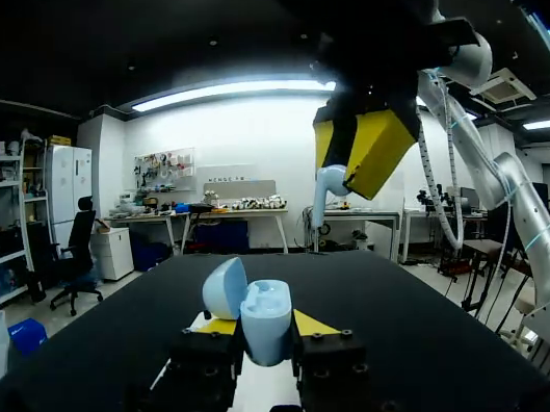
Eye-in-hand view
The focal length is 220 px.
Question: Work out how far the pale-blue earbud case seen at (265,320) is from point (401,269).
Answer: 54 centimeters.

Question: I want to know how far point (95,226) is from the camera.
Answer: 209 centimeters.

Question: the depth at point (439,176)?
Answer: 298 centimeters.

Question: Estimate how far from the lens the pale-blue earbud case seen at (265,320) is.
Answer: 8 centimeters.

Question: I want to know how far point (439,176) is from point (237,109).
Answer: 350 centimeters.

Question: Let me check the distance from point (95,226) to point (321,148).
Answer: 304 centimeters.

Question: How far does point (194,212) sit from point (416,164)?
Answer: 338 centimeters.

